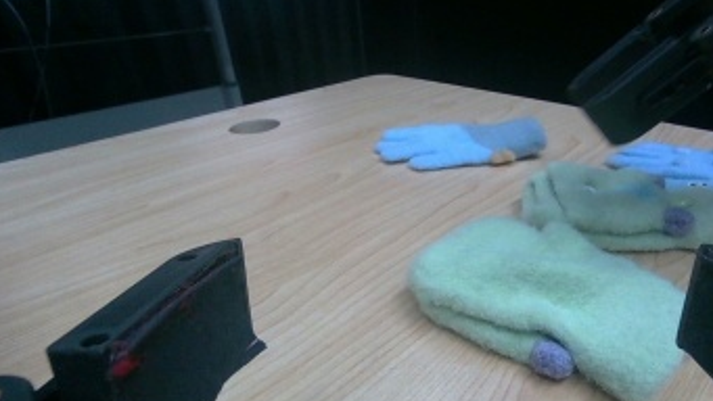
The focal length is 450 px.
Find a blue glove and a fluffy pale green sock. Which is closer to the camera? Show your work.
Blue glove: at (435, 145), depth ≈ 35.9 cm
Fluffy pale green sock: at (515, 282), depth ≈ 18.3 cm
Depths: 18.3 < 35.9
Answer: fluffy pale green sock
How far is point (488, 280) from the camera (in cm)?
18.2
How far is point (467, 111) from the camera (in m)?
0.466
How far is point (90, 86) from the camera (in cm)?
145.9
